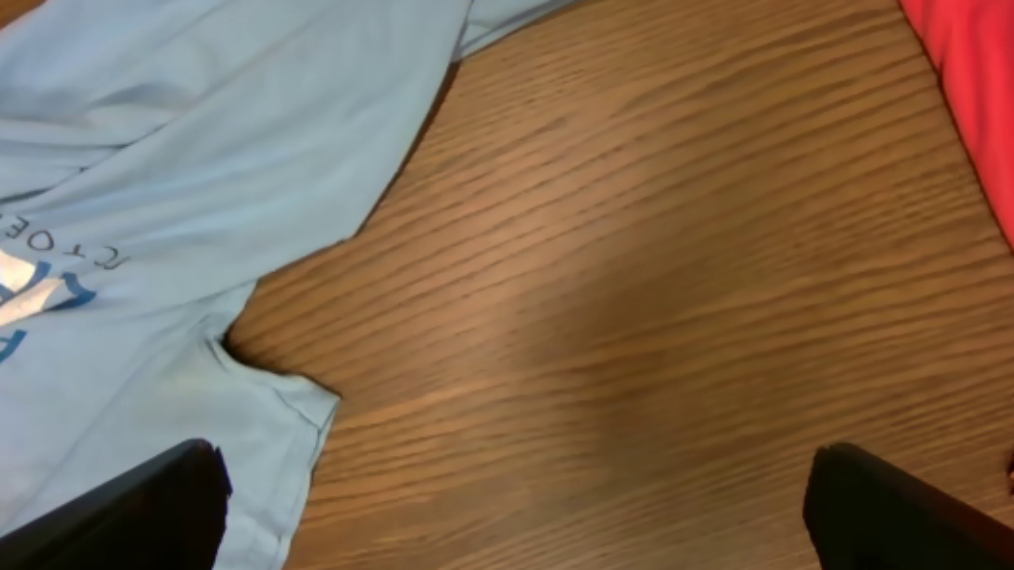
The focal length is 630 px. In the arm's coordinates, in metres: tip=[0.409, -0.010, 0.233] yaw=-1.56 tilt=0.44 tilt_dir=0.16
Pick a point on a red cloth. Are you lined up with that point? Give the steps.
Red cloth: pixel (1003, 131)
Where the gripper would land: (550, 314)
Error right in the image ≈ 0.225 m
Error up in the image ≈ 0.094 m
Image right, in the arm's axes = (cos(yaw), sin(yaw)) = (cos(-1.56), sin(-1.56)) = (0.011, -1.000)
Image up, in the arm's axes = (-sin(yaw), cos(yaw)) = (1.000, 0.011)
Move = error right × image right + error up × image up = 0.225 × (0.011, -1.000) + 0.094 × (1.000, 0.011) = (0.096, -0.224) m
Goal = tip + move = (0.409, -0.010) + (0.096, -0.224) = (0.505, -0.234) m
Length of the move = √(0.096² + (-0.224)²) = 0.244 m
Lined up (within 0.02 m)? 0.244 ≥ 0.02, so no
